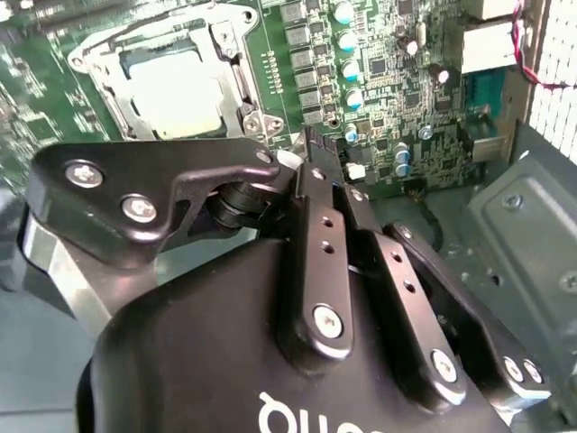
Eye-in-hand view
1. Does the camera see pixel (195,364) from a shorter distance than pixel (417,263)?
[A] No
[B] Yes
B
2. what is distance of pixel (259,369) to the camera
[A] 3.9 centimetres
[B] 6.1 centimetres
B
3. Figure out whether pixel (304,148) or pixel (270,229) is nearer the camera.
[A] pixel (304,148)
[B] pixel (270,229)
B
4. Say how far pixel (195,364) is from pixel (106,288).
[A] 2.5 centimetres
[B] 1.2 centimetres
A
5. What distance separates pixel (106,288) from the camera?
[A] 4.7 centimetres
[B] 6.8 centimetres
B
